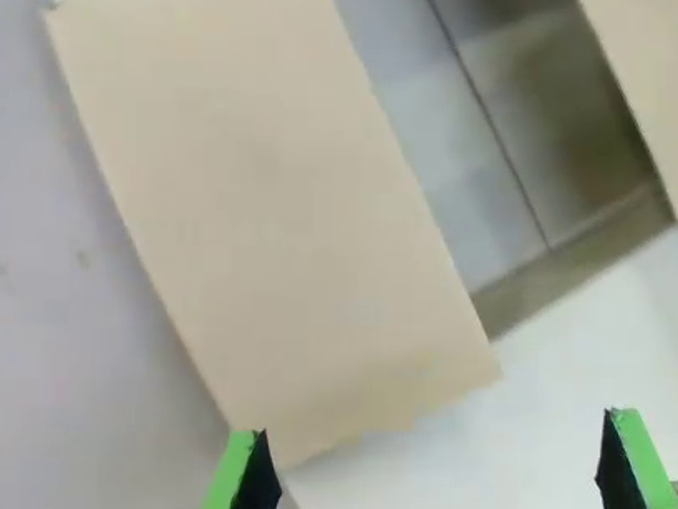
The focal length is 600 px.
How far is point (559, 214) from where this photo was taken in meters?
0.411

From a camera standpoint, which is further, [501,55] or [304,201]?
[501,55]

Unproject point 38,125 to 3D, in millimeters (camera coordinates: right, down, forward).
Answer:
(-193, -82, 347)

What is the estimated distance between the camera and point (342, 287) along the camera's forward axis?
0.254 metres

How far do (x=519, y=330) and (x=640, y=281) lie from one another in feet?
0.273

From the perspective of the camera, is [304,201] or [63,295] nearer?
[304,201]

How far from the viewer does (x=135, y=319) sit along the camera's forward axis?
36.2cm

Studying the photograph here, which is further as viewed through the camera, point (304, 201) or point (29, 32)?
point (29, 32)

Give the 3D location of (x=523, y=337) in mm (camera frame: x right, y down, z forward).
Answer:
(94, 43, 298)

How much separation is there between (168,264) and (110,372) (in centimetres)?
13.9

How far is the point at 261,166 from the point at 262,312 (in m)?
0.063

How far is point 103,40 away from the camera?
25.4 cm

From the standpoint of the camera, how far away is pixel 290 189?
253 millimetres

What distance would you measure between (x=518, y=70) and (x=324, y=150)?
22.3cm

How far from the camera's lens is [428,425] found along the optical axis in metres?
0.288

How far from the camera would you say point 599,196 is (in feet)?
1.367

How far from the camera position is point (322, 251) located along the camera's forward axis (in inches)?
9.99

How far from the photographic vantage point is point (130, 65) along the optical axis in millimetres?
254

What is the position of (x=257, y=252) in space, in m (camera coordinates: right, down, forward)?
(-0.035, -0.001, 0.257)

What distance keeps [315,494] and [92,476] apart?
0.573 feet

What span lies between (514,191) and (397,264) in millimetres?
188
